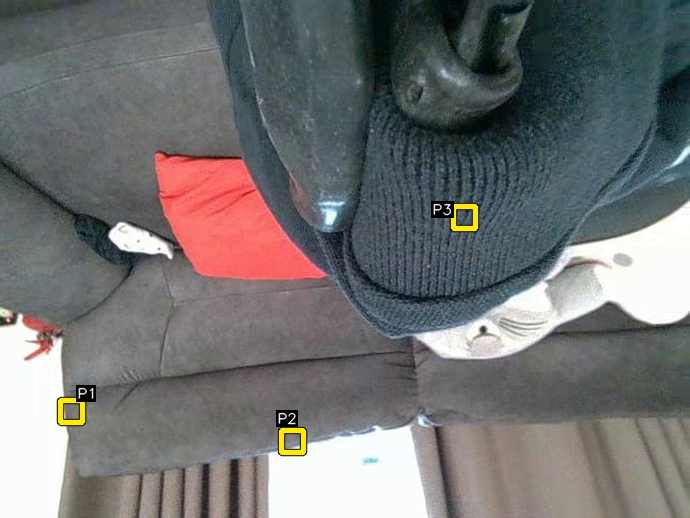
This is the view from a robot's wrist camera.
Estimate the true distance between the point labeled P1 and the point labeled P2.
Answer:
Roughly 52.1 cm
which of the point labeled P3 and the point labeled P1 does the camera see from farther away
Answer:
The point labeled P1
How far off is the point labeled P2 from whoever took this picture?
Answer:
Roughly 100.8 cm
